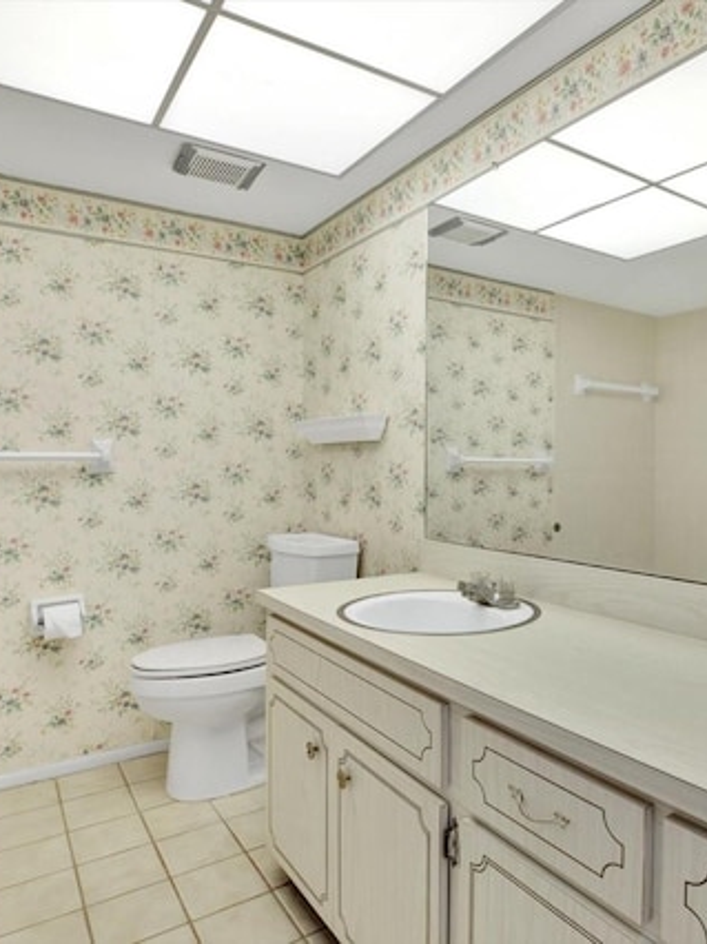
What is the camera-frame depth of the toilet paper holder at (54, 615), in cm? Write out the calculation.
Edges: (31, 616), (84, 616)
Actual size parallel to the image plane ≈ 19.1 cm
Size in the image = 84 - 31 = 53 px
Focal length ≈ 660 px
Depth = focal length · actual size / size in the image = 660 · 19.1 / 53 = 237.8 cm
